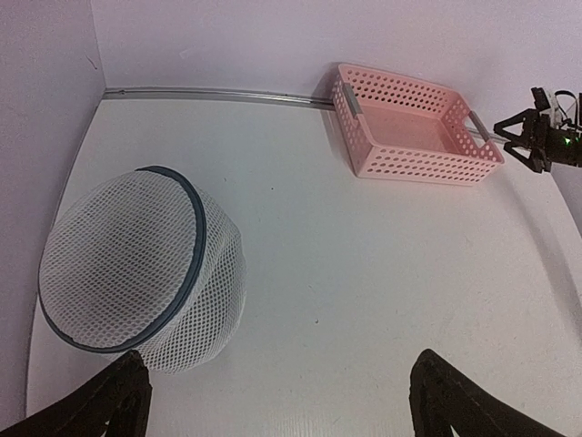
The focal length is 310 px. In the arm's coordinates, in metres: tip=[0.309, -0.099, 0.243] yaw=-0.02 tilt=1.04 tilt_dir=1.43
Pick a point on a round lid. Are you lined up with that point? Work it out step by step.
Round lid: at (124, 252)
Going straight down, the gripper lands at: (236, 387)
Error right in the image ≈ -0.103 m
Error up in the image ≈ 0.088 m
Image right, in the arm's axes = (cos(yaw), sin(yaw)) = (cos(-0.02), sin(-0.02)) = (1.000, -0.020)
Image up, in the arm's axes = (-sin(yaw), cos(yaw)) = (0.020, 1.000)
Move = error right · image right + error up · image up = -0.103 · (1.000, -0.020) + 0.088 · (0.020, 1.000) = (-0.101, 0.090) m
Goal = tip + move = (0.309, -0.099) + (-0.101, 0.090) = (0.208, -0.009) m
Length of the move = √((-0.101)² + 0.090²) = 0.135 m
Lined up (within 0.02 m)? 0.135 ≥ 0.02, so no
